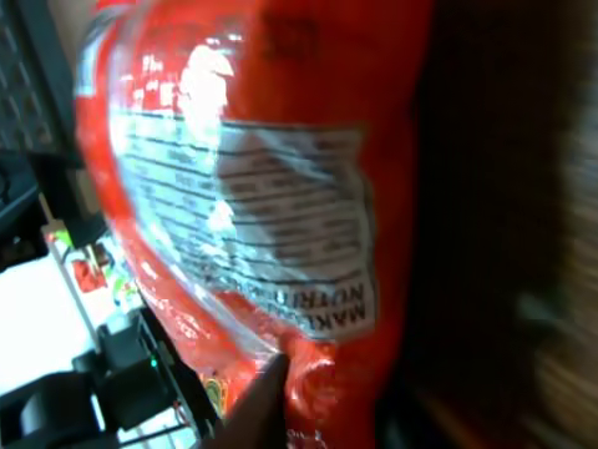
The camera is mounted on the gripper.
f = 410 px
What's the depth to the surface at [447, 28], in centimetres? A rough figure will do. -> 6 cm
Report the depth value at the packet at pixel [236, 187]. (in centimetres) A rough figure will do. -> 6 cm
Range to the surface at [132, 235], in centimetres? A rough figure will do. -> 10 cm
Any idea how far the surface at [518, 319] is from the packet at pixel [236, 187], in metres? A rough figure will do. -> 0.05 m
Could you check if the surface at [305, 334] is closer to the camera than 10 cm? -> Yes
